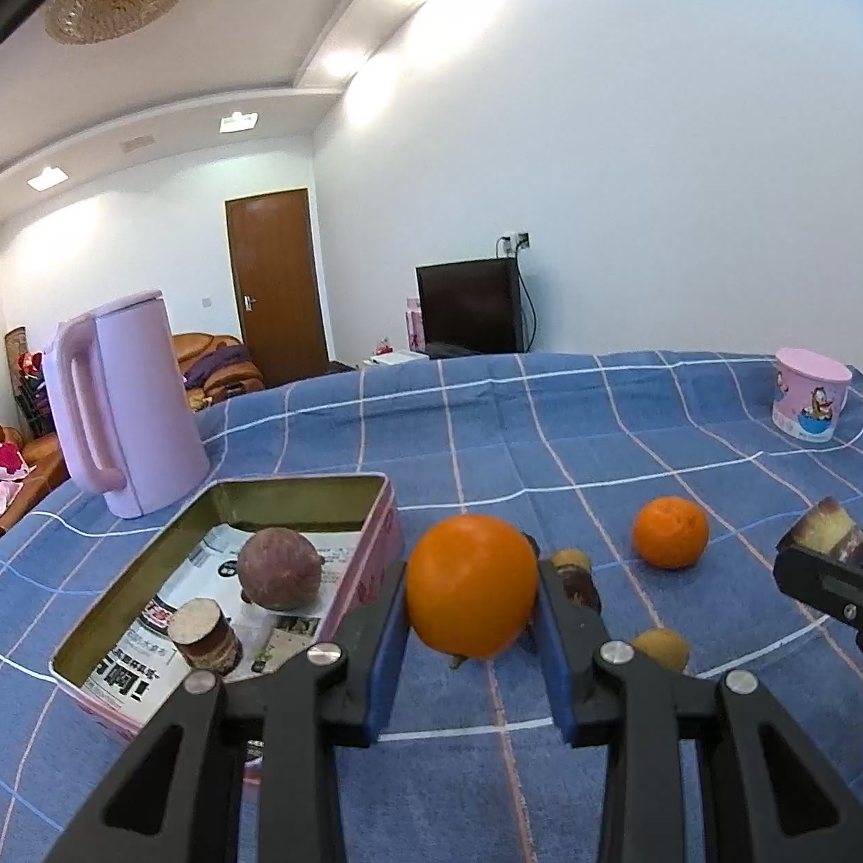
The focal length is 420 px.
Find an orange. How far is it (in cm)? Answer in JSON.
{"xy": [473, 566], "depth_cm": 9.9}
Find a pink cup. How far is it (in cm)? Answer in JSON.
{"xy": [810, 395], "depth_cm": 34.1}
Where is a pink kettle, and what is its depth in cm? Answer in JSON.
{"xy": [131, 444], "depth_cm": 31.1}
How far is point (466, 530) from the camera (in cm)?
10.6
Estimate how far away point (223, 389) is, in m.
2.767
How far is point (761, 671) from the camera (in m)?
0.149
